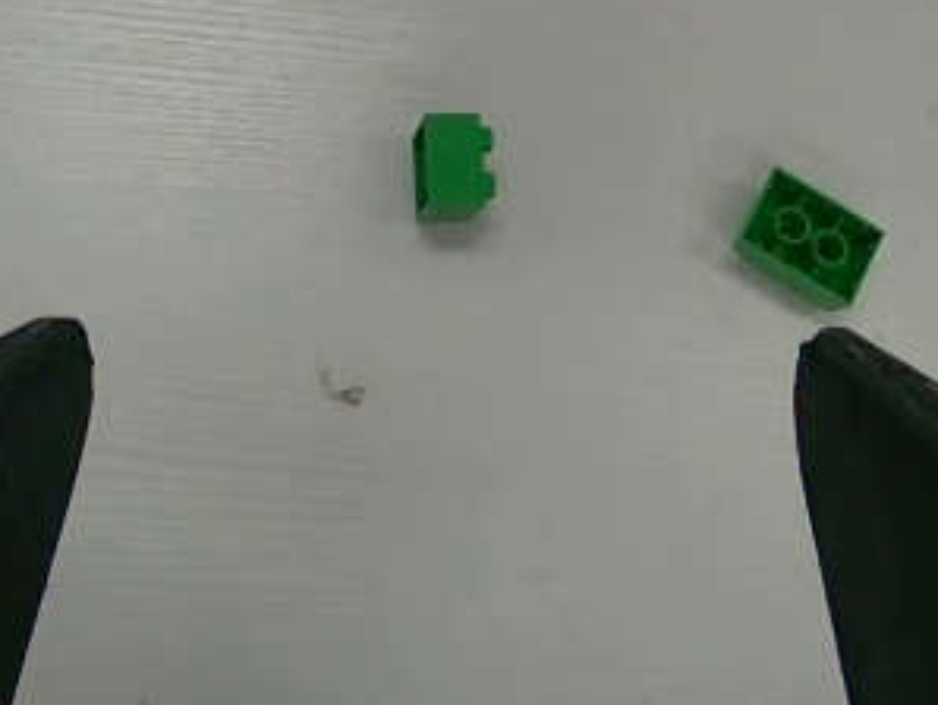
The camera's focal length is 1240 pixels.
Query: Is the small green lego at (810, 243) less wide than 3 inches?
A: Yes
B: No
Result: A
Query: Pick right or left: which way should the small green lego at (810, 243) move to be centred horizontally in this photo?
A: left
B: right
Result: A
